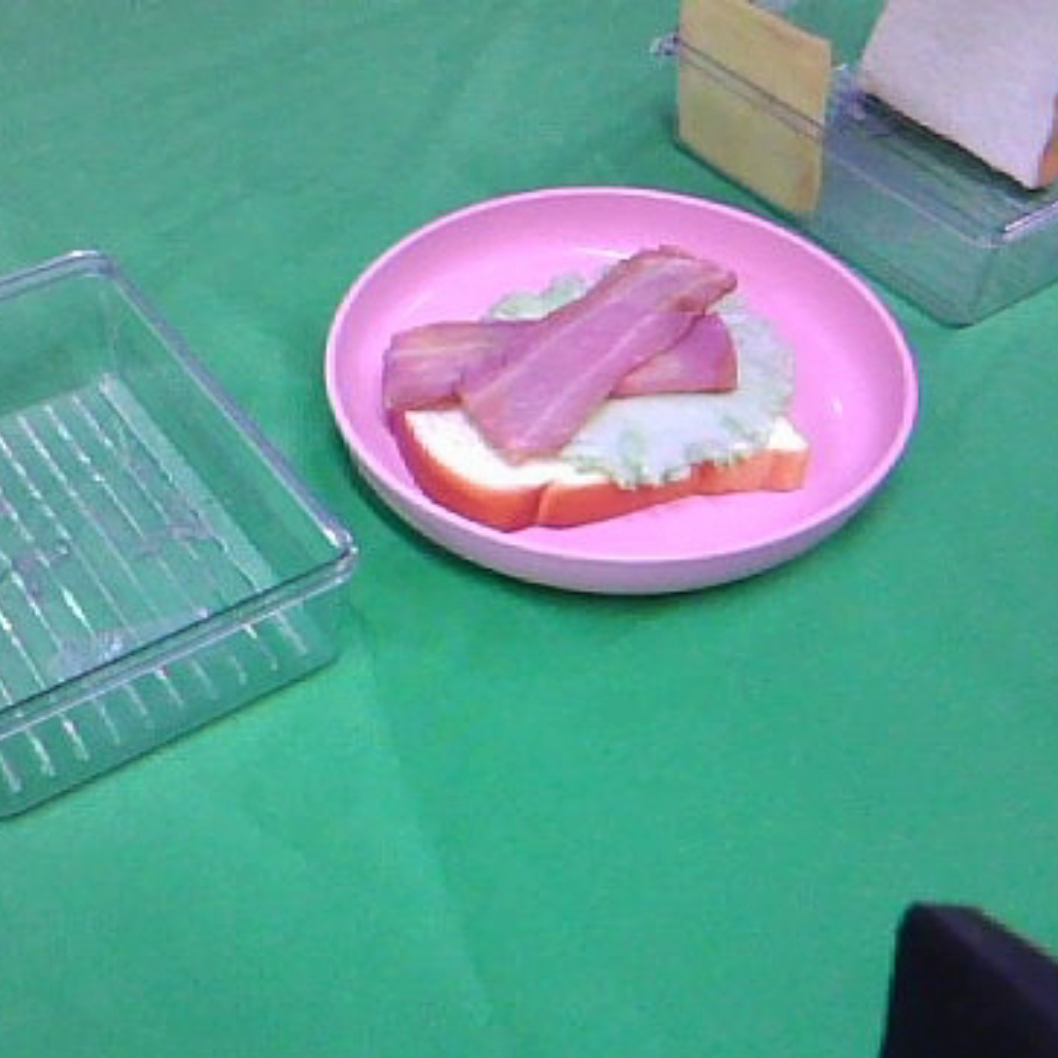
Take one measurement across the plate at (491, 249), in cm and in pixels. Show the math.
Physical size ≈ 20.9 cm
Opposite edges: (327, 390), (916, 390)
Apparent size = 916 - 327 = 589 px
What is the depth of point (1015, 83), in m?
0.621
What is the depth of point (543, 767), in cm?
44.0
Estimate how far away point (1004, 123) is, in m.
0.632
